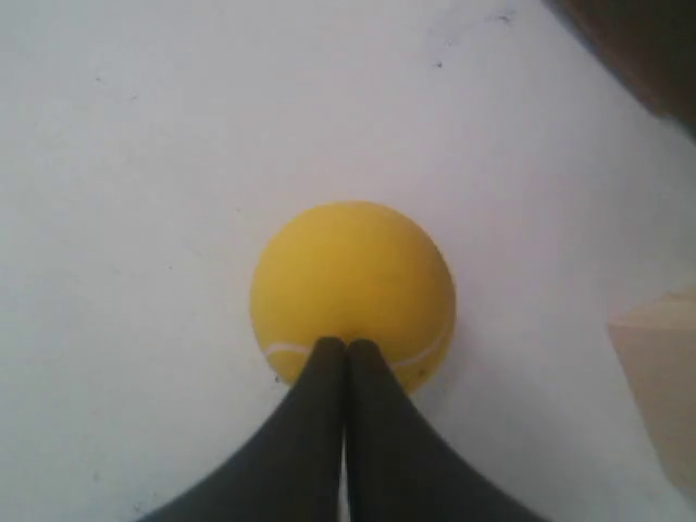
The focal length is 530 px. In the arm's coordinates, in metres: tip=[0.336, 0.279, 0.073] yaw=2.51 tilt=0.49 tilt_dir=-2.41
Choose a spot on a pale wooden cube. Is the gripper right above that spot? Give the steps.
Pale wooden cube: at (658, 370)
Spot straight below the gripper: (321, 355)
Gap right in the image ≈ 0.110 m
Gap up in the image ≈ -0.003 m
Image right, in the arm's axes = (cos(yaw), sin(yaw)) = (cos(2.51), sin(2.51)) = (-0.807, 0.590)
Image up, in the arm's axes = (-sin(yaw), cos(yaw)) = (-0.590, -0.807)
Move = gap right × image right + gap up × image up = 0.110 × (-0.807, 0.590) + (-0.003) × (-0.590, -0.807) = (-0.087, 0.067) m
New position = tip + move = (0.336, 0.279) + (-0.087, 0.067) = (0.249, 0.346) m
Distance to move = √((-0.087)² + 0.067²) = 0.110 m
Lined up (within 0.02 m)? 0.110 ≥ 0.02, so no
